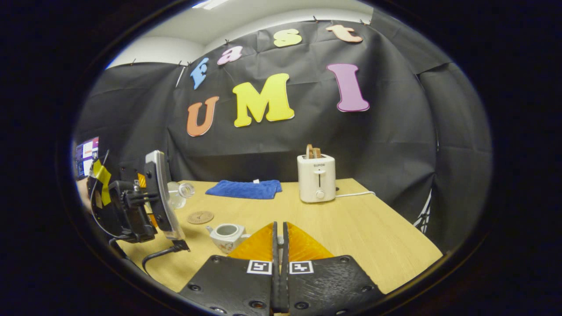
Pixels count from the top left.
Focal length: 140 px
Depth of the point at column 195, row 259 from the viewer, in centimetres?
I'd say 19.5 centimetres.
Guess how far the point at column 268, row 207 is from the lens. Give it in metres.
It's 0.471 metres away.
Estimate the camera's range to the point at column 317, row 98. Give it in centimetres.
Roughly 59.9 centimetres.
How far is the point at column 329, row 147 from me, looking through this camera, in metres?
The camera is 0.658 metres from the point at column 329, row 147.
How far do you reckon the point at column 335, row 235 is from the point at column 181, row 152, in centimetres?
I'd say 124.6 centimetres.
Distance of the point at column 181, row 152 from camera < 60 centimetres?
no
